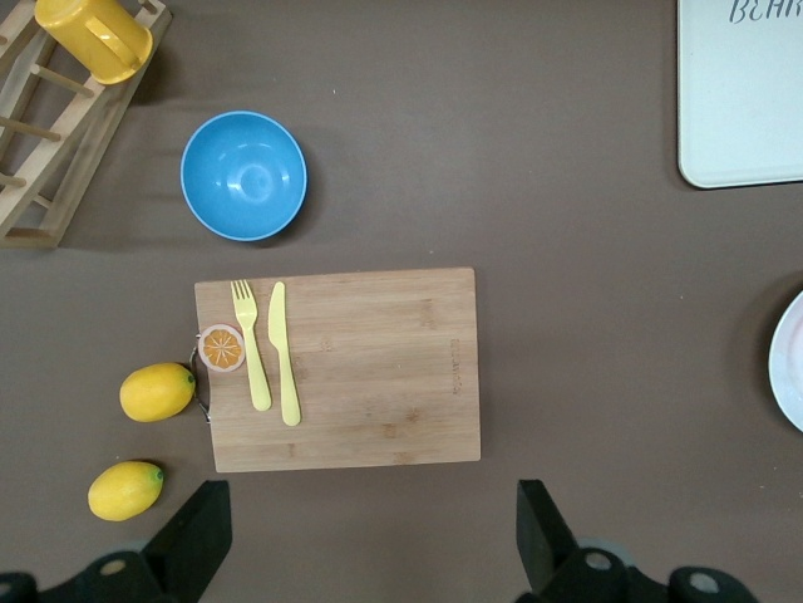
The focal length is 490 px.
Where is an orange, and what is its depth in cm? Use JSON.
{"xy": [221, 348], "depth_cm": 57.2}
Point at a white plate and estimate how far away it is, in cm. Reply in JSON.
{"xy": [782, 380], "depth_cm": 57.1}
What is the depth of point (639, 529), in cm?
61.5
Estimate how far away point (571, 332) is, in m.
0.586
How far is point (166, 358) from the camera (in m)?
0.589
